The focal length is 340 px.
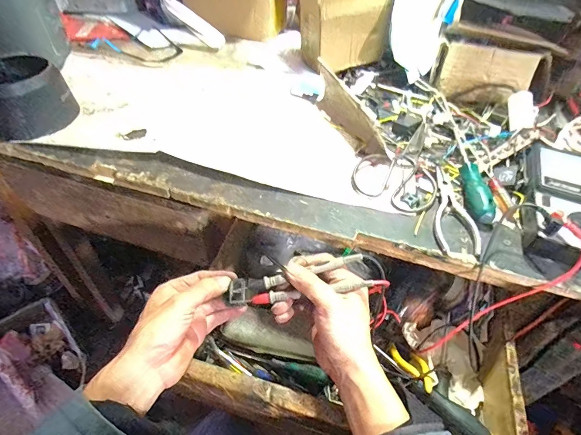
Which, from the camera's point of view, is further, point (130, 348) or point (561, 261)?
point (561, 261)

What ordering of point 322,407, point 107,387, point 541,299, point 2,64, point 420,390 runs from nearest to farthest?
1. point 107,387
2. point 322,407
3. point 420,390
4. point 541,299
5. point 2,64

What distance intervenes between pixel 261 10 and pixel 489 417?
2.629ft

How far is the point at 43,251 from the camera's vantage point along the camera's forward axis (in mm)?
1071

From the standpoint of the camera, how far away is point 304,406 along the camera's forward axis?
1.176ft

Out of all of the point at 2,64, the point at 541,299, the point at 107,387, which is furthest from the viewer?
the point at 2,64

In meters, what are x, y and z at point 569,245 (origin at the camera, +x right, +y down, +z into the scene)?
(0.296, 0.029, 0.364)

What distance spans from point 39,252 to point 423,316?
44.33 inches

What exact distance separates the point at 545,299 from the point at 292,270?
0.350 metres

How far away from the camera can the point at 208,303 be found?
0.416 m

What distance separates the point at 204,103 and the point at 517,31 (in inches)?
21.66

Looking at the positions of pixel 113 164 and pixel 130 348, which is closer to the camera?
pixel 130 348

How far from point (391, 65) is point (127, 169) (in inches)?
21.19

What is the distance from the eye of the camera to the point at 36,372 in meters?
0.911

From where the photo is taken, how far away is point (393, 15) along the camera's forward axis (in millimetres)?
592

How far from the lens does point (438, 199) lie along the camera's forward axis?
0.448 m

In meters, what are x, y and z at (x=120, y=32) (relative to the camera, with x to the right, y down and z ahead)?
(-0.411, -0.449, 0.833)

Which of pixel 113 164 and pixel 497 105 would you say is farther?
pixel 497 105

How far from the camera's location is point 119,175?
46.2 centimetres

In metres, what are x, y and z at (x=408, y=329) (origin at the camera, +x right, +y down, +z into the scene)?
(0.166, 0.159, 0.484)

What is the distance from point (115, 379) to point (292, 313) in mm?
179

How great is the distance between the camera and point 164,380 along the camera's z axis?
0.342 m

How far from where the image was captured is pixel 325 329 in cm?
33.2
